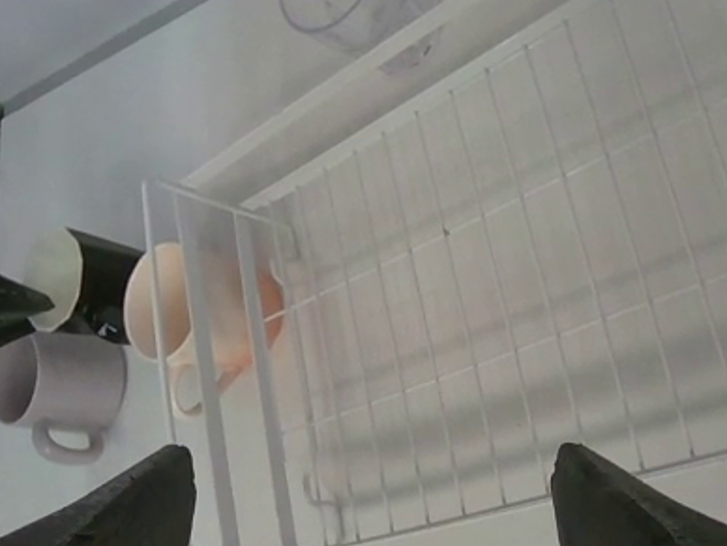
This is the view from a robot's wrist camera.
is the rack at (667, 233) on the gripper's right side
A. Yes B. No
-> A
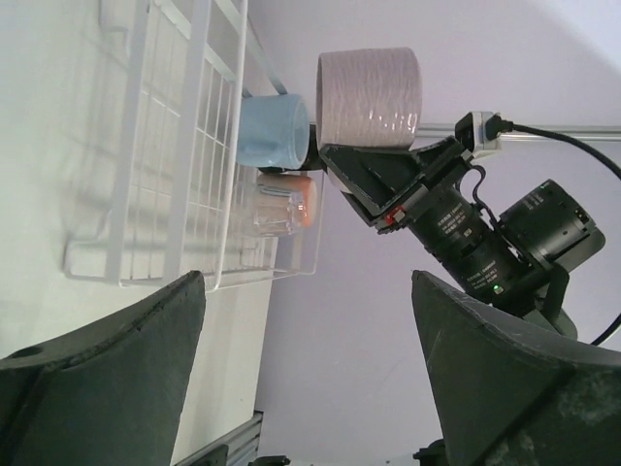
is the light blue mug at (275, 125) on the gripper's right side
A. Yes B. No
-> B
